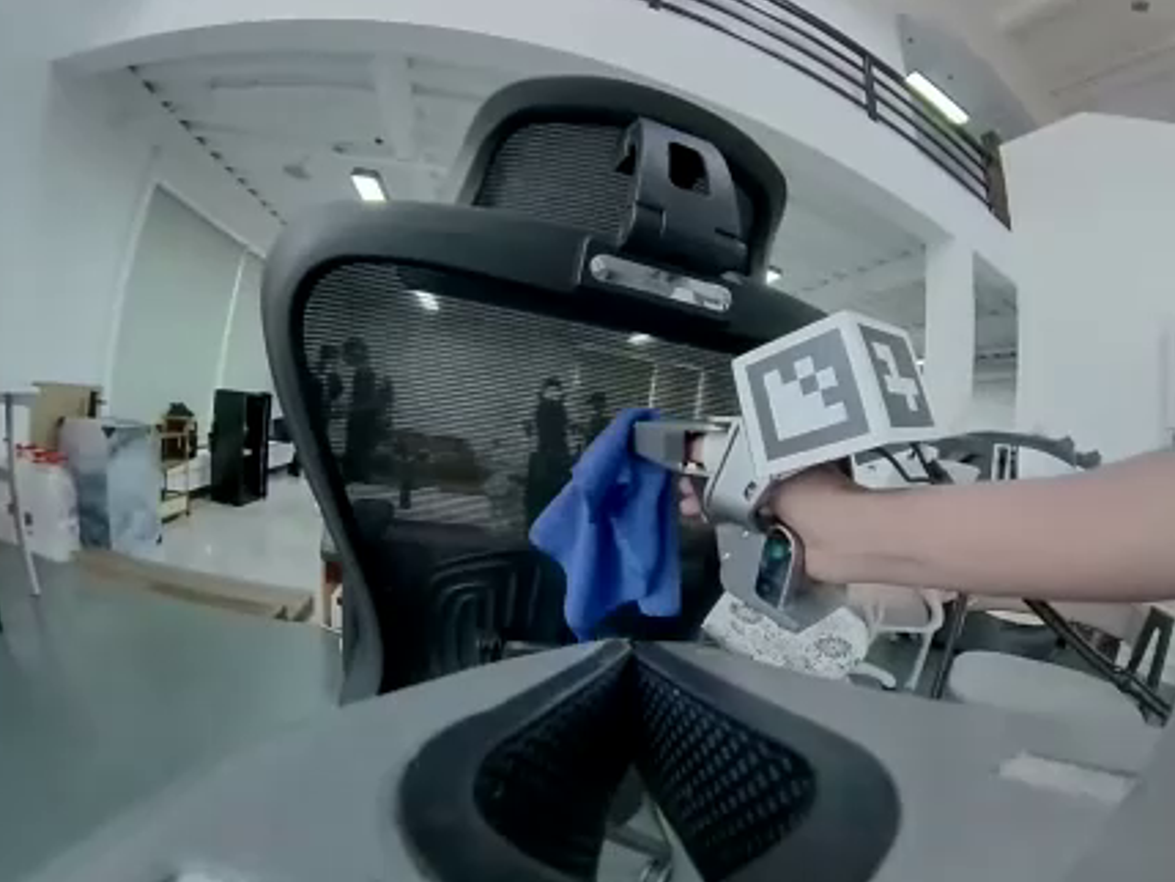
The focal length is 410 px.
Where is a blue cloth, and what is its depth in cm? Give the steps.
Pixel: (609, 519)
Opposite edges: (529, 538), (675, 512)
Apparent size = √((675 - 529)² + (538 - 512)²) = 148 px
Actual size ≈ 12.0 cm
Depth = focal length × actual size / apparent size = 410 × 12.0 / 148 = 33.2 cm
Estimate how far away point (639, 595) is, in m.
0.32
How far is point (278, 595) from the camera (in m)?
1.56
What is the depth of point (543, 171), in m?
0.28
